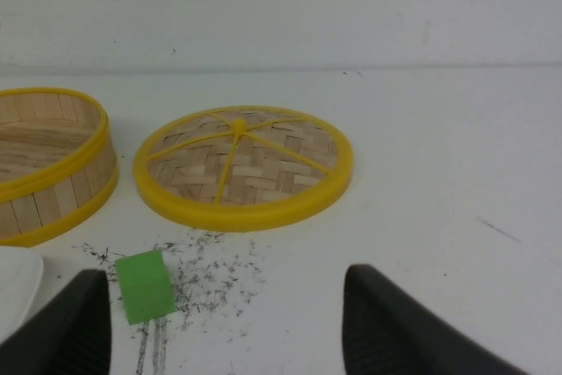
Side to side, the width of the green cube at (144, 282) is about 34mm.
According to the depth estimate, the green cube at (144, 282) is 389mm from the camera.
